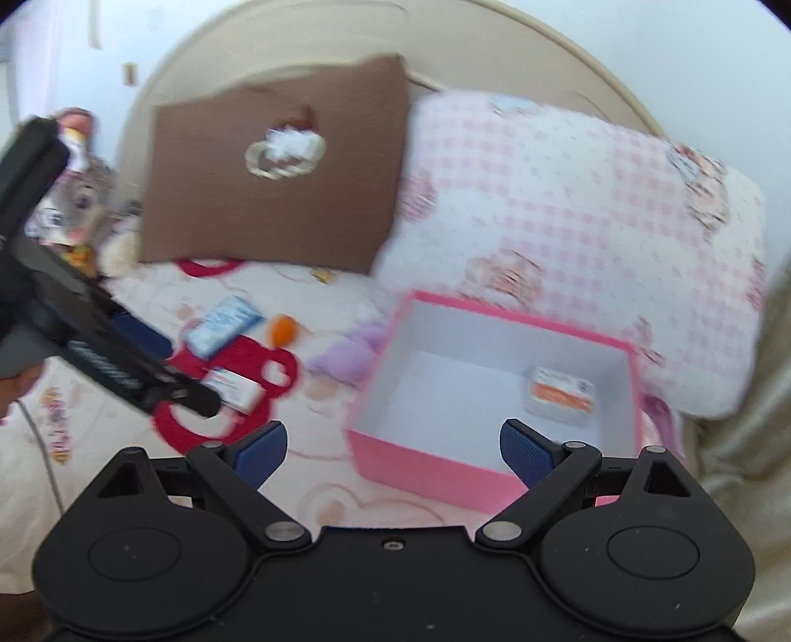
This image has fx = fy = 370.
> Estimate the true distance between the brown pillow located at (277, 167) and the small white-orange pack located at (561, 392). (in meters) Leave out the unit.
0.546
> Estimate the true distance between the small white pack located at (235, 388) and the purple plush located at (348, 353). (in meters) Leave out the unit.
0.162
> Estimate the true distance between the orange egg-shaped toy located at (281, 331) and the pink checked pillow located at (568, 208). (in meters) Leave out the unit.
0.436
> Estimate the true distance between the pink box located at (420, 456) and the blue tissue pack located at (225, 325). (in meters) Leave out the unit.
0.391
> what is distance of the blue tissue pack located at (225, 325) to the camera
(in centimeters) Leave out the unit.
54.1
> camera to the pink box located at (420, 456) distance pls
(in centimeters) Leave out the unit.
30.7
